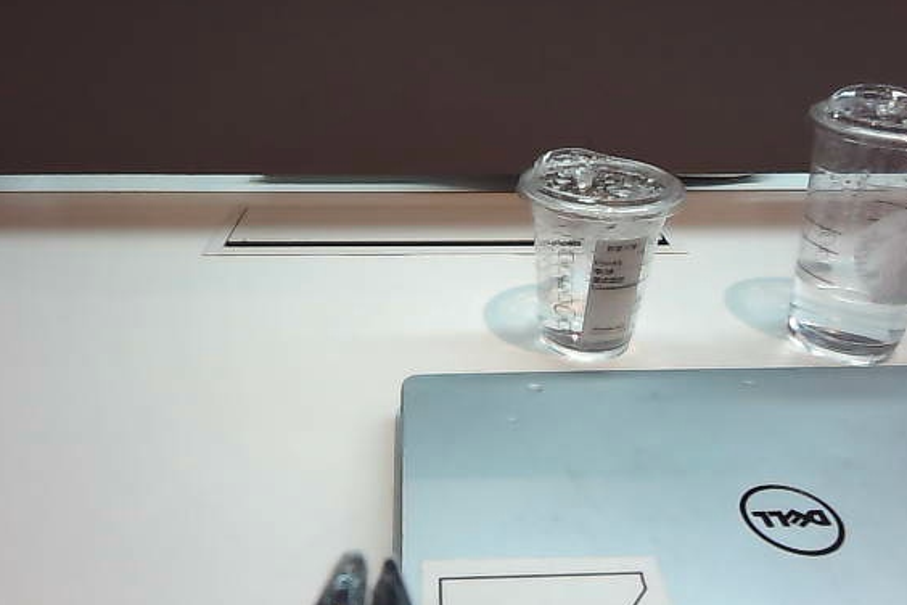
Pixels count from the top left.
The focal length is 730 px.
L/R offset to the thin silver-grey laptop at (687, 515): Right by 0.110 m
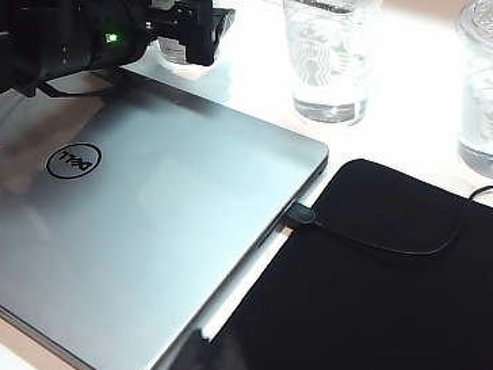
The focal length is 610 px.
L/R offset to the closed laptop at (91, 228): Left by 0.118 m
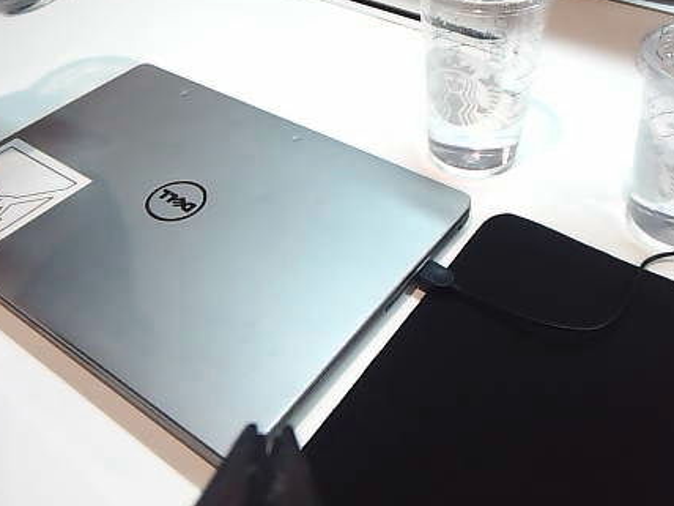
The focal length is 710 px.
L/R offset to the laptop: Left by 0.076 m
